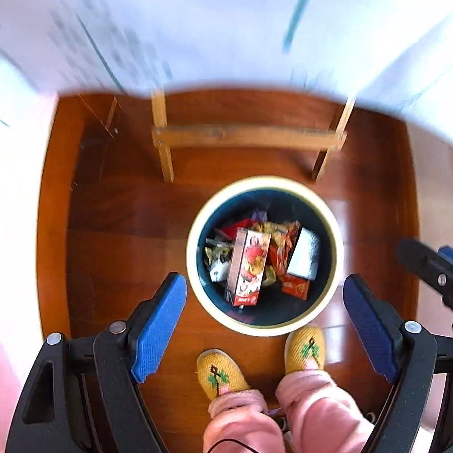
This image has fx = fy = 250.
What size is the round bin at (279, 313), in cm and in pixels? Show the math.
Real size ≈ 23.7 cm
Opposite edges: (264, 176), (264, 336)
Size in pixels = 336 - 176 = 160 px
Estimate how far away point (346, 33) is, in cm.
8.8
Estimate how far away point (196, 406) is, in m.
0.50
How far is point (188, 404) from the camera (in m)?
0.49
